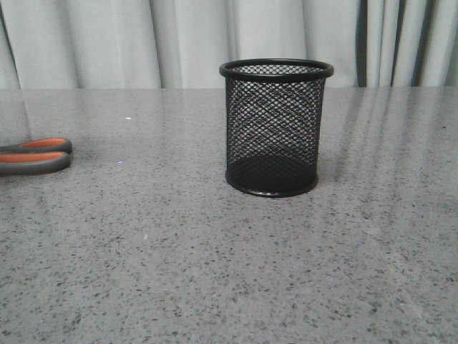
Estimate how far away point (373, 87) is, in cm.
68.4
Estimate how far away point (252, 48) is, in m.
0.650
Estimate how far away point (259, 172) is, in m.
0.277
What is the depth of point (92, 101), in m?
0.721
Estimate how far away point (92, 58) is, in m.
0.694
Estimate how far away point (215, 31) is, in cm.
63.8
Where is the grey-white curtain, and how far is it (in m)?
(59, 44), 0.640 m
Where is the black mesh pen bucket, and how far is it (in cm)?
(274, 132), 26.0 cm
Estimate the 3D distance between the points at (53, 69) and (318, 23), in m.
0.508
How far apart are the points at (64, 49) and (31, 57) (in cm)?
6.2
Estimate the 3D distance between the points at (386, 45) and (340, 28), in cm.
9.0
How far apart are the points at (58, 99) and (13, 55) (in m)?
0.107
